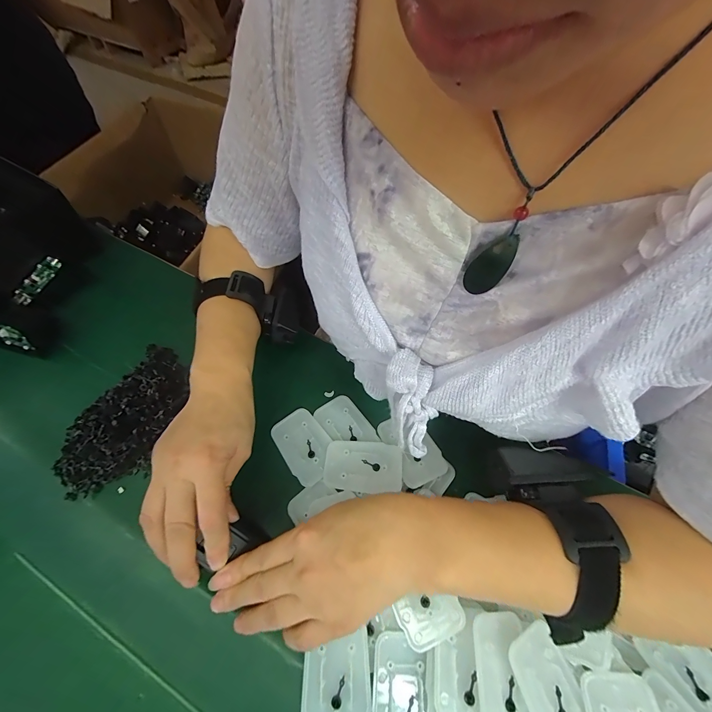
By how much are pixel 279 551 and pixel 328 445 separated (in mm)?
102

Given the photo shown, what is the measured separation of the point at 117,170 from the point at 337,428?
88.1cm

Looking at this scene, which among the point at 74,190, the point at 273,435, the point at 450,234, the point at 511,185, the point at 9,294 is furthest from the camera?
the point at 74,190

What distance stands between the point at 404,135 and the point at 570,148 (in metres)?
0.076

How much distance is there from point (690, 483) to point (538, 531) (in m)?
0.088

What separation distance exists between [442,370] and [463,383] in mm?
19

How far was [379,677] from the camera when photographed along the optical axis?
0.215 m

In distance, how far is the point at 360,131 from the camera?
0.562ft

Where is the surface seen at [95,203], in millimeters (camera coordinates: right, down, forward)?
(-606, -356, 733)

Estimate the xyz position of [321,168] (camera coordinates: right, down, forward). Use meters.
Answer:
(-0.020, -0.107, 0.180)

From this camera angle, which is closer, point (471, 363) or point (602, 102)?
point (602, 102)

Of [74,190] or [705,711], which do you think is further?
[74,190]

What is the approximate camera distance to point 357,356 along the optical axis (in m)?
0.242

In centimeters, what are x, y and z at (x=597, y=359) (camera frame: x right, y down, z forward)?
(11.3, 0.2, 14.7)

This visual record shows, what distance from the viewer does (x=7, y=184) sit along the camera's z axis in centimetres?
43.1

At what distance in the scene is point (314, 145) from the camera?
17.8 centimetres

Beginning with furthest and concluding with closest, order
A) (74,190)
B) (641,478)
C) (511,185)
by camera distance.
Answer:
(74,190) > (641,478) > (511,185)

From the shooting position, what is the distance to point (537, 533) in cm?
18.6

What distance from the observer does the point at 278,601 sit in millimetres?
202

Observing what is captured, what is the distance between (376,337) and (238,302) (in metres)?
0.165

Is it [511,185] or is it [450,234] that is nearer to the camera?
[511,185]

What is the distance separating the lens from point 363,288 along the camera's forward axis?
0.200m

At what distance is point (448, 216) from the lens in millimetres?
161
